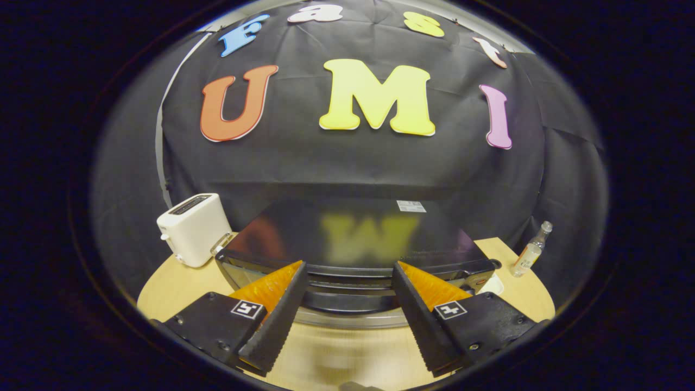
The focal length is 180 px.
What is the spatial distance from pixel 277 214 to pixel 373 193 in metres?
0.322

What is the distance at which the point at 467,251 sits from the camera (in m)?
0.178

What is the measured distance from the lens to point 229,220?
522 millimetres

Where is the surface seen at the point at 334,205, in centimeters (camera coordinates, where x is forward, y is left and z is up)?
(31.2, 3.3, -1.5)

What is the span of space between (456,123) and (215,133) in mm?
825

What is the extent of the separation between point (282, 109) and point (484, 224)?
3.002 feet

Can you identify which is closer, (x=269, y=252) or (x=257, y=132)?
(x=269, y=252)

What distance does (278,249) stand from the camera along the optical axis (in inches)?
7.06

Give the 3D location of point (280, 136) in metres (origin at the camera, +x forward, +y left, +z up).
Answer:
(0.460, 0.215, 0.211)

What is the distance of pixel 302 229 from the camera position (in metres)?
0.227

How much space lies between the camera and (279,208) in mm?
288

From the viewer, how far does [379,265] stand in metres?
0.164

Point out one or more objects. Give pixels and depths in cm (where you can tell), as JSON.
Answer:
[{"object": "toaster oven", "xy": [353, 238], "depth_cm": 21.2}, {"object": "pale wooden table", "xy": [178, 285]}, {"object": "white dish", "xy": [492, 285]}, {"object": "white pop-up toaster", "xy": [191, 227]}, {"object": "small white sticker", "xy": [410, 207], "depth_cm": 31.4}, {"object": "small clear bottle", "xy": [530, 251]}]

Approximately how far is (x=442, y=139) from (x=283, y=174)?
1.700 ft

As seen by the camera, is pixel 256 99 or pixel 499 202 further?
pixel 499 202

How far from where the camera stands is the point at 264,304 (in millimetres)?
74

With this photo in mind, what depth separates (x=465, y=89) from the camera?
0.409 meters
